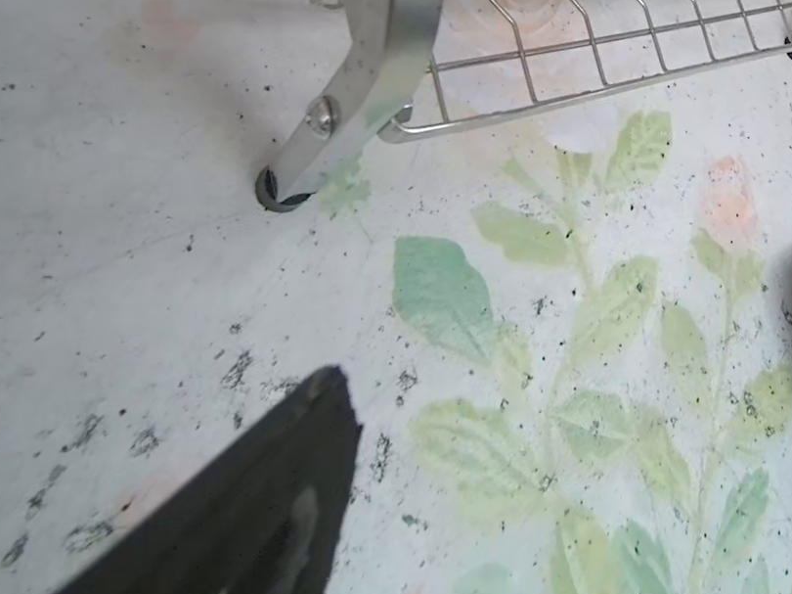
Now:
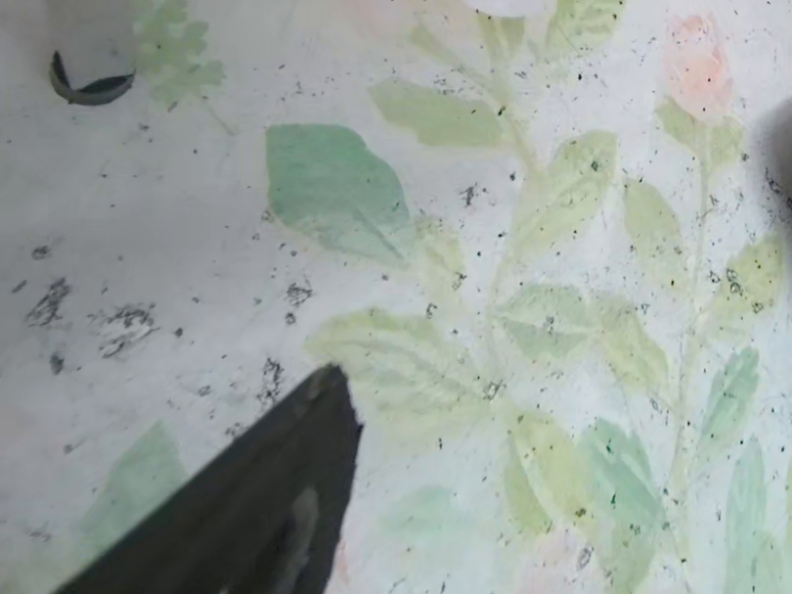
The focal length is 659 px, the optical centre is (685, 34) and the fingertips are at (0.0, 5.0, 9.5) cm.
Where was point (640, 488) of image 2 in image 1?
[661, 592]
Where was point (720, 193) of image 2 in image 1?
[741, 320]
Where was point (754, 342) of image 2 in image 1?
[765, 465]
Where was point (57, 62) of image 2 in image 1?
[267, 178]
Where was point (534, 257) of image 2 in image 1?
[586, 366]
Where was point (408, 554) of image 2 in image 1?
out of view
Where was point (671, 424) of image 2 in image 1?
[690, 534]
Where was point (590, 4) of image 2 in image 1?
[643, 144]
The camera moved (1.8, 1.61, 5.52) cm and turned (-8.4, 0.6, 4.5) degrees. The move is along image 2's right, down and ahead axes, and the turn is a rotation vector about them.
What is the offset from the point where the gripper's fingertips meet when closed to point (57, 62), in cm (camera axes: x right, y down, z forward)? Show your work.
Same point in image 1: (267, 178)
Lens distortion: small
With the camera's turn undone = (267, 178) rotated by (8.4, -0.6, -4.5) degrees = (276, 112)
Parallax in x = 276 − 57 = 219 px
Pixels from centre = 276 − 685 = -409 px
Depth = (focal length × move right − pixels from centre × move ahead) / parallax = (659 × 1.8 − (-409) × 5.52) / 219 = (1186.2 − (-2257.68)) / 219 = 3443.88 / 219 = 15.7 cm
Right of the camera = (x − centre x) × depth / focal length = (57 − 685) × 15.7 / 659 = -15.0 cm
Down from the camera = (y − centre y) × depth / focal length = (62 − 34) × 15.7 / 659 = 0.7 cm
From the fingertips = (right, down, depth) − fingertips = (-15.0, 0.7, 15.7) − (0.0, 5.0, 9.5) = (-15.0, -4.3, 6.2) cm
Between the fingers? no
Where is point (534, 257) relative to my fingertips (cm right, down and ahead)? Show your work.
Same point in image 1: (586, 366)
Lens distortion: small
With the camera's turn undone = (586, 366) rotated by (8.4, -0.6, -4.5) degrees = (606, 259)
Parallax in x = 606 − 534 = 72 px
Pixels from centre = 606 − 685 = -79 px
Depth = (focal length × move right − pixels from centre × move ahead) / parallax = (659 × 1.8 − (-79) × 5.52) / 72 = (1186.2 − (-436.08)) / 72 = 1622.28 / 72 = 22.5 cm
Right of the camera ≈ -5.2 cm
Down from the camera ≈ 7.2 cm
From the fingertips = (right, down, depth) − fingertips = (-5.2, 7.2, 22.5) − (0.0, 5.0, 9.5) = (-5.2, 2.2, 13.0) cm
Between the fingers? no
